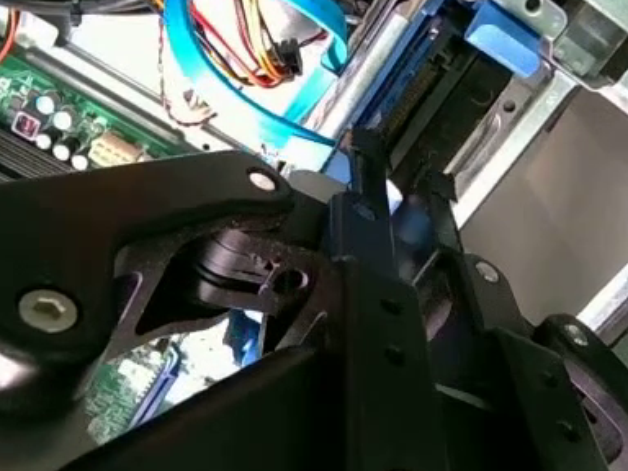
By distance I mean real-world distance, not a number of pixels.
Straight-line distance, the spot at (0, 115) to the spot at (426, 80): 23.3 cm.
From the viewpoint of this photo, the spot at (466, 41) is 14.6 cm away.
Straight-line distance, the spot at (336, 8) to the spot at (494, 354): 13.3 cm.
